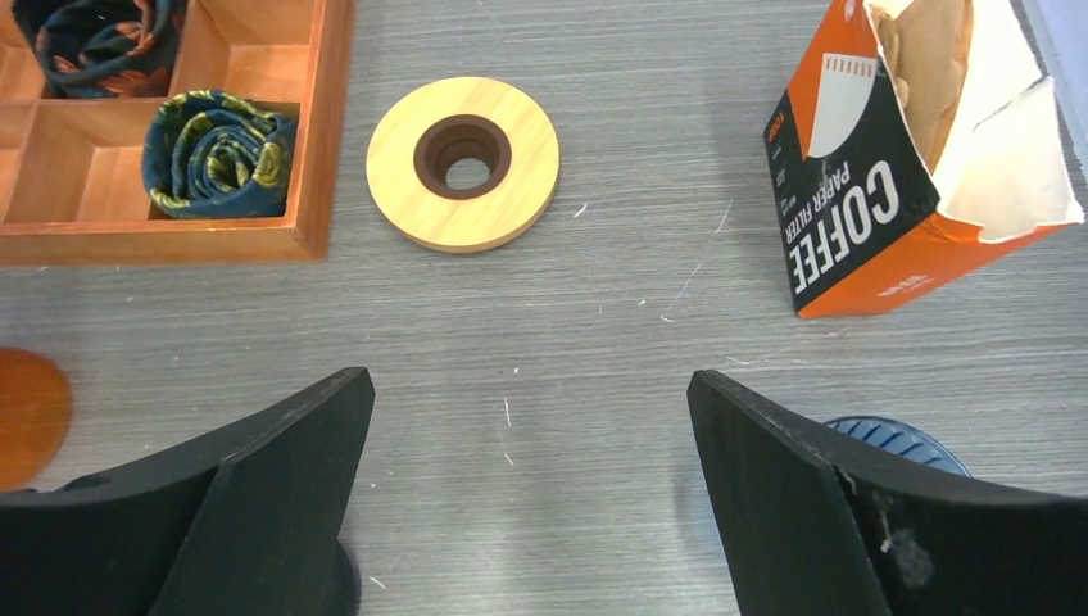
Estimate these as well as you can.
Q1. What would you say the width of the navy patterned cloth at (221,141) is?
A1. 0.087 metres

